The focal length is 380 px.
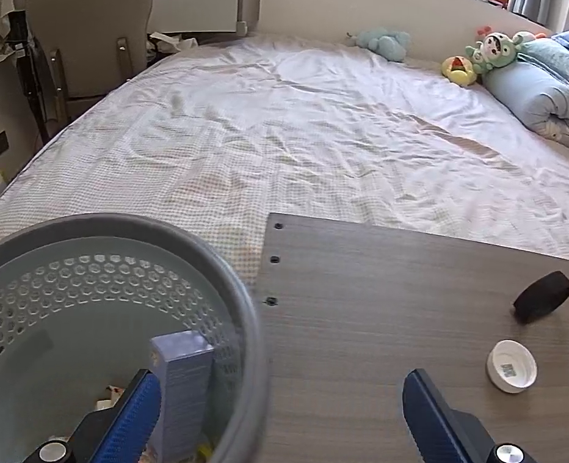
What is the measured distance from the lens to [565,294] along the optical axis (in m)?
0.261

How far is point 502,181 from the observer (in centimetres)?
67.9

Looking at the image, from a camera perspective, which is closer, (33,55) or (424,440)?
(424,440)

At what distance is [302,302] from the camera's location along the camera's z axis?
0.864 feet

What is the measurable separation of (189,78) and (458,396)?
985mm

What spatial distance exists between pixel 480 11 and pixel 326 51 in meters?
0.826

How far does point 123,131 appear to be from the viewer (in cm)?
67.9

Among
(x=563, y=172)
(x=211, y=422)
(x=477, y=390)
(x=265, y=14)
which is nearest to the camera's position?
(x=477, y=390)

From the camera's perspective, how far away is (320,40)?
1.590 meters

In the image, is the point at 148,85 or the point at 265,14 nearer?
the point at 148,85

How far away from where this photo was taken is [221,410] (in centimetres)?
30.7

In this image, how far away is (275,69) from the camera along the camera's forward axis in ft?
3.503

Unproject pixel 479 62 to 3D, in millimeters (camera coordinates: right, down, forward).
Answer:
(796, -730, 1299)

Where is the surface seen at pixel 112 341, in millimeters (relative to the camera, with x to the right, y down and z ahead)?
(-177, 108, 345)

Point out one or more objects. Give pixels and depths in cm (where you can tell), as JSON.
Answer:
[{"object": "chair", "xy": [85, 35], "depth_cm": 101.5}, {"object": "wooden table", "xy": [372, 335], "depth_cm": 24.5}, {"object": "black band", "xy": [544, 296]}, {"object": "lilac carton", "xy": [182, 396], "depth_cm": 27.6}, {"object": "bed", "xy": [311, 133], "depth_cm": 71.5}, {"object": "white round lid", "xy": [512, 366], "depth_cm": 22.6}]

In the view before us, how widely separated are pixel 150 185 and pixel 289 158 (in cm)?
23.1

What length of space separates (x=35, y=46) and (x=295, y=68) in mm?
969

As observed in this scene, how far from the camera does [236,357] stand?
9.02 inches
